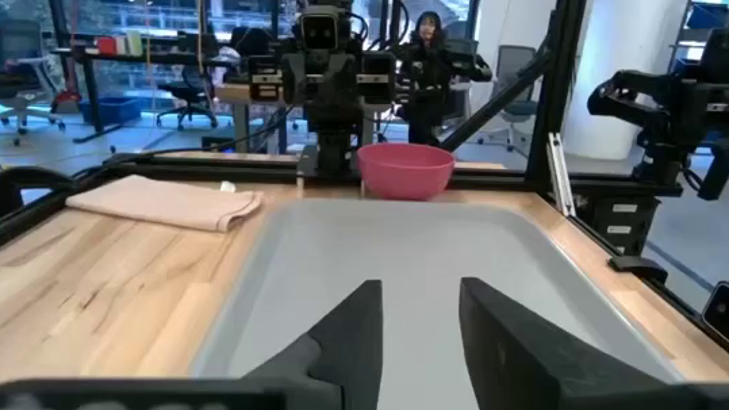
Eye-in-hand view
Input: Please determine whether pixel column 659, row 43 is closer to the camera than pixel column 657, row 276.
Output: no
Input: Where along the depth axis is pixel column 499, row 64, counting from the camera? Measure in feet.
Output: 15.6
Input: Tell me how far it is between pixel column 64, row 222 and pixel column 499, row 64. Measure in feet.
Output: 15.9
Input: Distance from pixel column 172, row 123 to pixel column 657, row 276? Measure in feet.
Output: 18.0
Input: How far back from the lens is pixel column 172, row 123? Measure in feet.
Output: 17.2
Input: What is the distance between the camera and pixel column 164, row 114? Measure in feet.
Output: 16.9
